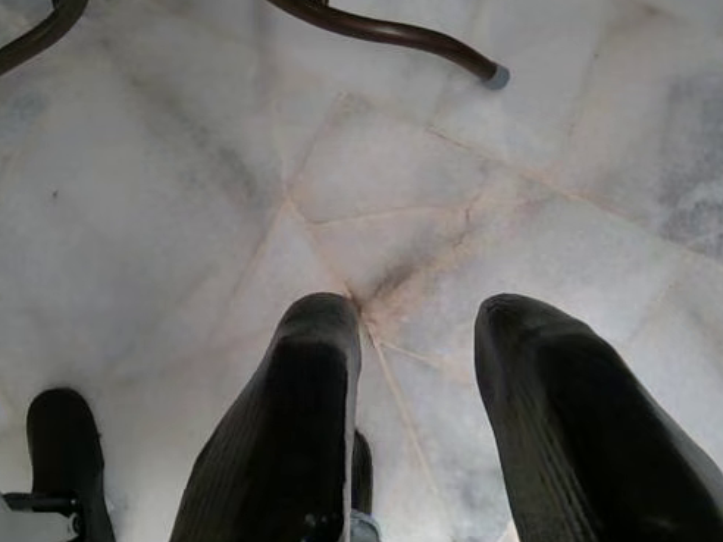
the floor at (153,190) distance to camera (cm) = 66.7
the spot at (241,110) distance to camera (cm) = 68.4
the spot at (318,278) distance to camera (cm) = 65.8
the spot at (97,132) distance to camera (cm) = 67.6
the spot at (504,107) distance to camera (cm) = 69.6
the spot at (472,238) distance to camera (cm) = 67.0
